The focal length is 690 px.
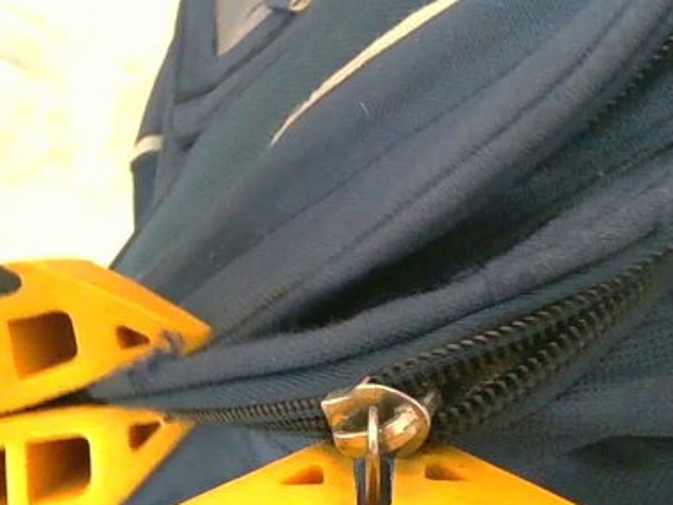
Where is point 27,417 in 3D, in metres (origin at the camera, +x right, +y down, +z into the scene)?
(-0.048, 0.026, 0.111)

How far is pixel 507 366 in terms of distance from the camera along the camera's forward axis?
3.69 inches

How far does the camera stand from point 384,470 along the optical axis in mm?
82

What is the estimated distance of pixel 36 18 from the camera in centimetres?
65.1

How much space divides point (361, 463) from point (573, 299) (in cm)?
3.5

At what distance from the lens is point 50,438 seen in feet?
0.367

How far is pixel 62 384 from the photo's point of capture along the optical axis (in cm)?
11.1

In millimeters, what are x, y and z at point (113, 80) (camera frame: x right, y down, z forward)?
(-175, -136, 550)

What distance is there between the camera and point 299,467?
0.084 meters

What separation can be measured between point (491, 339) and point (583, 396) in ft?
0.101

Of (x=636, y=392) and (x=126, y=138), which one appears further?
(x=126, y=138)

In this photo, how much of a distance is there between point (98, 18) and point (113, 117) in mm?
112

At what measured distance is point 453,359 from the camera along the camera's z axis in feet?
0.300

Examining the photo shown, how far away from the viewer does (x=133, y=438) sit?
0.380 feet

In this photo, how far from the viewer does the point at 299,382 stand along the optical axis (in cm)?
9.6

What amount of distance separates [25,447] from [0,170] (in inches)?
23.65

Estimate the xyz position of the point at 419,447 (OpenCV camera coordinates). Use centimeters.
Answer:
(1.0, 2.4, 8.7)

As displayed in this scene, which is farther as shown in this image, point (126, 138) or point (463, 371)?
point (126, 138)

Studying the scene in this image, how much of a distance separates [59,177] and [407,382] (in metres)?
0.538

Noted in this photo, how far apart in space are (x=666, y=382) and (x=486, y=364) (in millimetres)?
42
